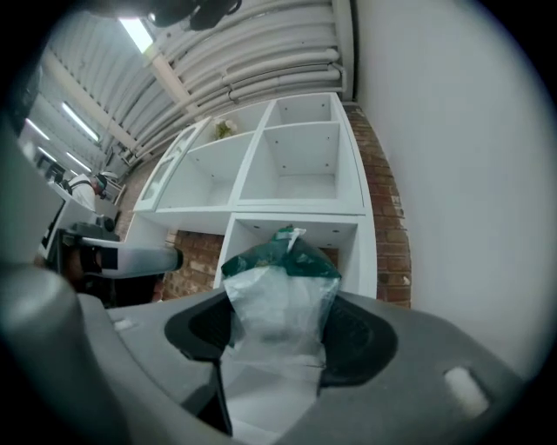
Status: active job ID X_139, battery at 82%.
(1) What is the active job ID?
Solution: The active job ID is X_139.
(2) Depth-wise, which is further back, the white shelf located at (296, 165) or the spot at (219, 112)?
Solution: The spot at (219, 112).
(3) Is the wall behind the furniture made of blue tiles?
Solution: No, the wall behind the furniture is made of reddish-brown brick.
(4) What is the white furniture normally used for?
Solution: Storing or displaying things
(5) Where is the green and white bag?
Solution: Between the gripper's fingers
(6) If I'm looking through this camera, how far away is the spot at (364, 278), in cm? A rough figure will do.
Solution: 19 cm.
